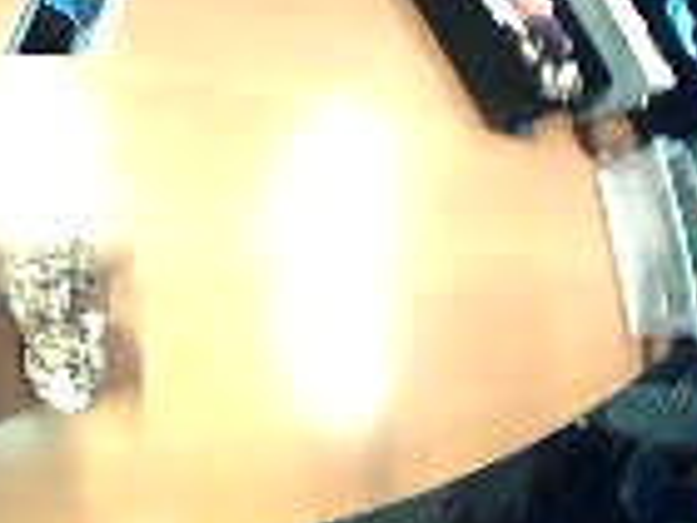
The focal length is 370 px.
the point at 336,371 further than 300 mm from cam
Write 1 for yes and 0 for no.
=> 1
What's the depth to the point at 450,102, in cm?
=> 61.9 cm
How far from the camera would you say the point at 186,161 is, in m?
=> 0.415 m
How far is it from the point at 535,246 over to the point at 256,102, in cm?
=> 53.4 cm
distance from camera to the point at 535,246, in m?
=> 0.644 m
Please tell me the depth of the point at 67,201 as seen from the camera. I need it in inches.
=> 13.8 in
